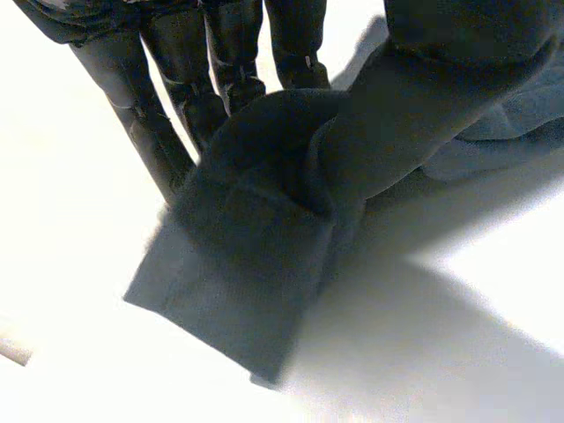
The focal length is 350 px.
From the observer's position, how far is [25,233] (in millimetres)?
558

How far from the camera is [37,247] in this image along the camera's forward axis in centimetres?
56.9

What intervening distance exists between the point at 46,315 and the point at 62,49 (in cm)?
43.9

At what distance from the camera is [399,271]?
11.60 inches

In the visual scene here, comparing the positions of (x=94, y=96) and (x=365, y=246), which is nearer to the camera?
(x=365, y=246)

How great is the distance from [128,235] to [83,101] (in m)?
0.233

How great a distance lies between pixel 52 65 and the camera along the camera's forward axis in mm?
527

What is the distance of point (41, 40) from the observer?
1.695 ft

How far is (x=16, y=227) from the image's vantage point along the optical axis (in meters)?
0.552

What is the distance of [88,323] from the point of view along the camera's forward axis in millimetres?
546

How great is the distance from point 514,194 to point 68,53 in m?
0.627

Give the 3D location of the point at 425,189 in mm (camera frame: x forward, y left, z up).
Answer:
(345, -142, 25)

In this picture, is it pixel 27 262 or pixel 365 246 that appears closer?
pixel 365 246

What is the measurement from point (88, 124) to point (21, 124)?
0.091m

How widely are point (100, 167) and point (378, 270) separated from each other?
495 mm

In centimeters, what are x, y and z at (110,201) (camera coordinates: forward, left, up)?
(59.6, 29.8, 2.3)

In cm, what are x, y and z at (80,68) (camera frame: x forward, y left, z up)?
(54.2, 32.0, 23.1)

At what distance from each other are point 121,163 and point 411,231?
491 mm

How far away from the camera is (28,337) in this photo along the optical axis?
1.935ft

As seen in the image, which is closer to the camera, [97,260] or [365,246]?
[365,246]

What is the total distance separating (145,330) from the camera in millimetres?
441
